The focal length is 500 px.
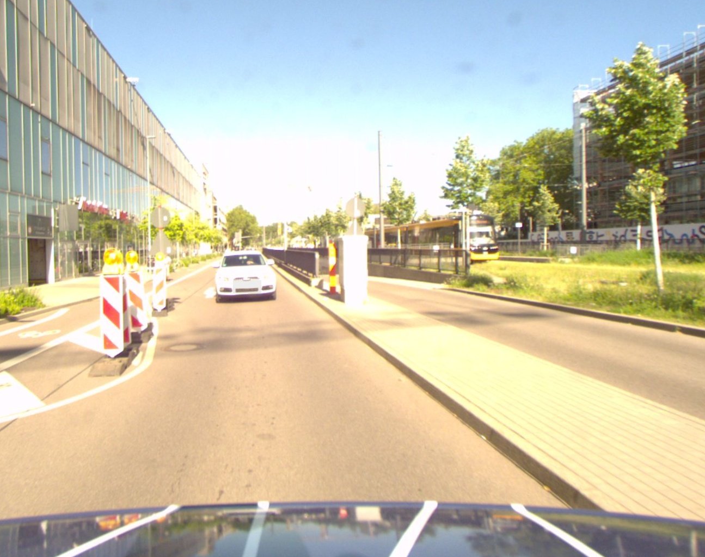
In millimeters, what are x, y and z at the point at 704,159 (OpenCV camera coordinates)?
(40593, -14428, 66972)

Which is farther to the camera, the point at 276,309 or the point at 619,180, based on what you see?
the point at 619,180

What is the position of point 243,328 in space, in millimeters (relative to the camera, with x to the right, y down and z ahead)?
(-2424, 1081, 10469)

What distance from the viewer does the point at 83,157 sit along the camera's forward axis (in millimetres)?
29634

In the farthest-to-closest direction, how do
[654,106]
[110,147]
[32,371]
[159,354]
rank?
1. [110,147]
2. [654,106]
3. [159,354]
4. [32,371]

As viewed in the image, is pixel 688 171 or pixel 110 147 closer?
pixel 110 147

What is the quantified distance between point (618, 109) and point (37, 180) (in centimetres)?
2472

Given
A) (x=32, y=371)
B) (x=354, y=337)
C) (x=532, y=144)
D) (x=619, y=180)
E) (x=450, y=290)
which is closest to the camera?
(x=32, y=371)

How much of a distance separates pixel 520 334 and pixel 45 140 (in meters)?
25.4

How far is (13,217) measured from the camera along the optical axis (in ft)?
67.5

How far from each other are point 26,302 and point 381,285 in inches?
571

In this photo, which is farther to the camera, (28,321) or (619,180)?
(619,180)

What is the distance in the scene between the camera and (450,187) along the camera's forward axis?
22.7 meters

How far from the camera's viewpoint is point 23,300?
14143 mm

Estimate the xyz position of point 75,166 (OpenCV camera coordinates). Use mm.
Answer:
(-17540, -7015, 28323)

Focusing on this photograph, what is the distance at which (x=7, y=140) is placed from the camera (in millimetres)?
19850

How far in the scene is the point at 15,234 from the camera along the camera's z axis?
817 inches

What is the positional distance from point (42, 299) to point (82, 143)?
16.3m

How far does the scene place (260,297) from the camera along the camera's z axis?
1502 cm

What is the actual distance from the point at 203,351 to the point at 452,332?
15.7ft

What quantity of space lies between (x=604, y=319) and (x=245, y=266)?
11.4 meters

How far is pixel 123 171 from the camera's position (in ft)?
129

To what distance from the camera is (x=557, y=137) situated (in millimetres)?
78640
